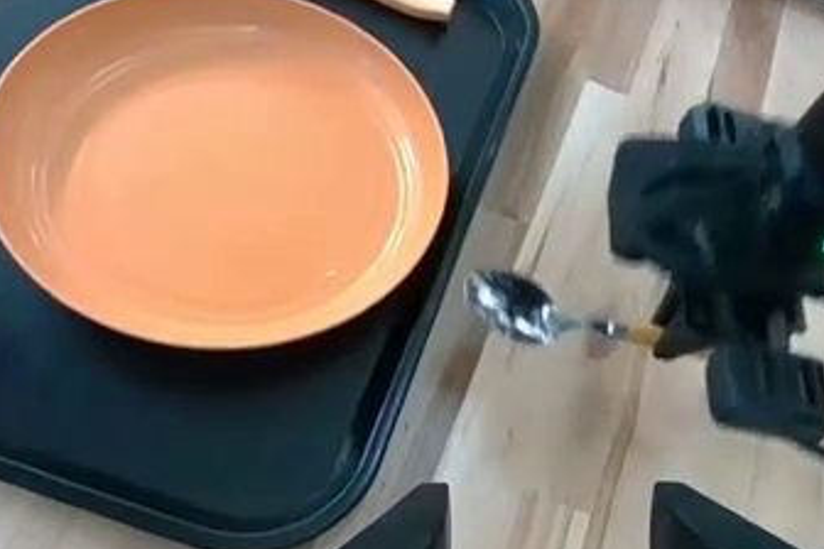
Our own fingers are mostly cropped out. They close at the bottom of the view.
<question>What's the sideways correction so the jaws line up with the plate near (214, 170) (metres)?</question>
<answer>0.176m left.</answer>
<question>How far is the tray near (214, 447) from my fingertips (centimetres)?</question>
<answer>33.9cm.</answer>
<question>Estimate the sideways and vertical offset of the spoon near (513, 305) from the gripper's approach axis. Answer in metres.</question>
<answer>0.002m right / 0.054m down.</answer>
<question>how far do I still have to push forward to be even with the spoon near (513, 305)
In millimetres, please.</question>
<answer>331mm.</answer>
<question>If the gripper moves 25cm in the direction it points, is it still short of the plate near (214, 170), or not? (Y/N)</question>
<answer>Y.</answer>
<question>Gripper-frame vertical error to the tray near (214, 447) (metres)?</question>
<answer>0.116m down.</answer>
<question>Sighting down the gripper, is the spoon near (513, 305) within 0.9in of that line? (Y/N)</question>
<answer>N.</answer>
